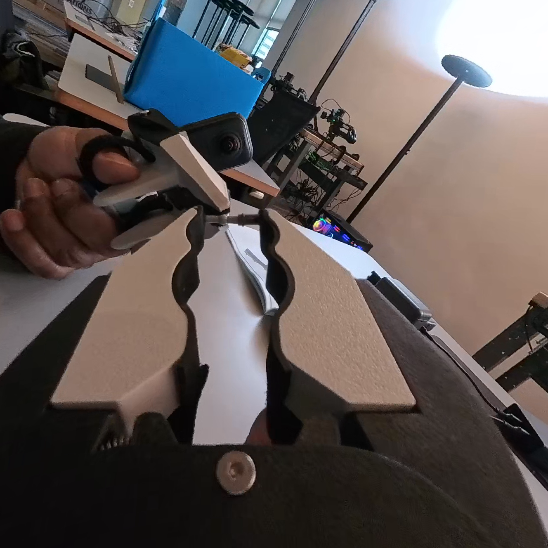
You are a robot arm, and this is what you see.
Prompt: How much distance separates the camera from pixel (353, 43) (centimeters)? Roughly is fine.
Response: It's 387 centimeters away.

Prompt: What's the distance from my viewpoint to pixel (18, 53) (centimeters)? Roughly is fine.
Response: It's 94 centimeters away.

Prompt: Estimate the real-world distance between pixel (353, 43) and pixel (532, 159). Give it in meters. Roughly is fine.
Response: Roughly 2.54 meters.

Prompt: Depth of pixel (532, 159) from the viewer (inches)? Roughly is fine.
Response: That's 98 inches.

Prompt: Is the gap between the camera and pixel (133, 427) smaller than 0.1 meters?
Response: yep

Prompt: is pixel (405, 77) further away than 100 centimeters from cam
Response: yep

